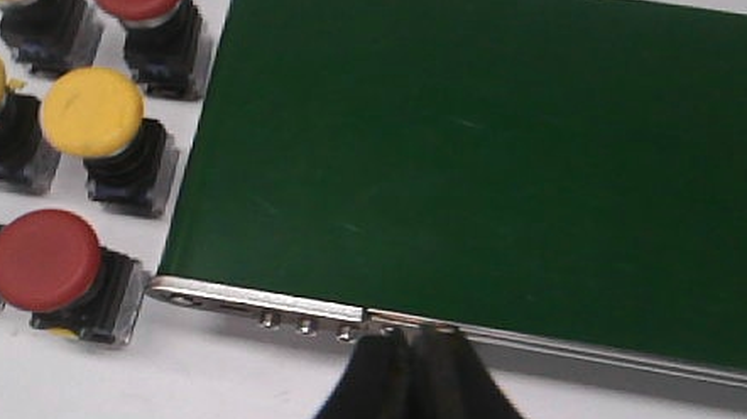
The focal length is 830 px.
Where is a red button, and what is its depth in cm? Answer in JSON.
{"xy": [46, 254], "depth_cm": 29.4}
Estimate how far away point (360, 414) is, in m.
0.095
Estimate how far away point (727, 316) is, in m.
0.301
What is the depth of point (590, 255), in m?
0.308
